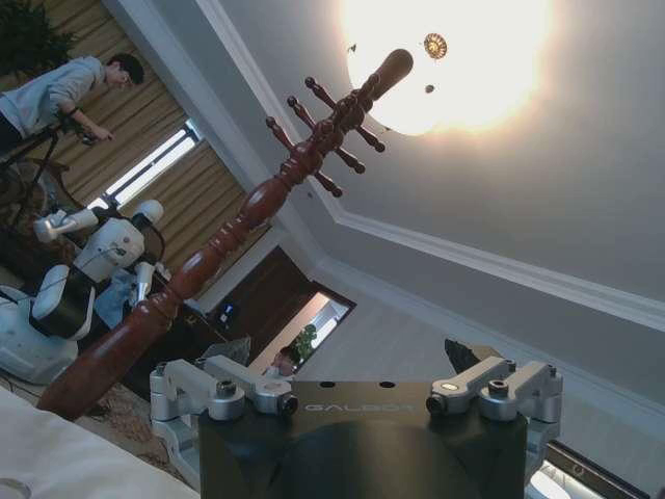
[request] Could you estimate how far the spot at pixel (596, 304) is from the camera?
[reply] Looks like 2.47m.
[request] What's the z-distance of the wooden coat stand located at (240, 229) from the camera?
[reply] Roughly 0.96m from the viewpoint.
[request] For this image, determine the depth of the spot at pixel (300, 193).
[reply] That's 4.52m.
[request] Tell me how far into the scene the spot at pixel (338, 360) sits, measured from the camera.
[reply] That's 4.38m.
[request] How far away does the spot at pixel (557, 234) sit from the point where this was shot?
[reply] It's roughly 2.43m from the lens.
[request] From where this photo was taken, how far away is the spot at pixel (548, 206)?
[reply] Its depth is about 2.33m.
